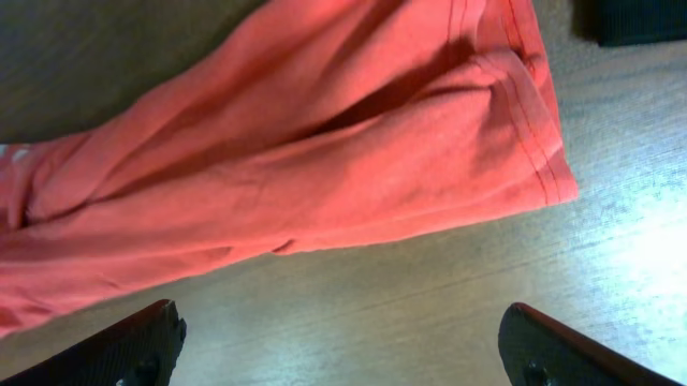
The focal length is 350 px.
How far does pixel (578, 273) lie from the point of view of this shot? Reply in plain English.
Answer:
Pixel (578, 273) is at a depth of 8.1 inches.
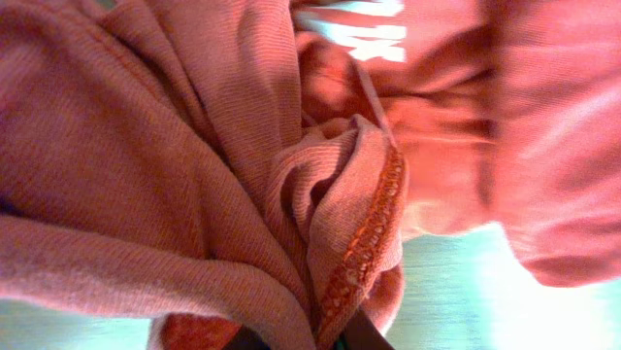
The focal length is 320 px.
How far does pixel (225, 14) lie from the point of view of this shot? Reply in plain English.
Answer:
Pixel (225, 14) is at a depth of 5.4 inches.
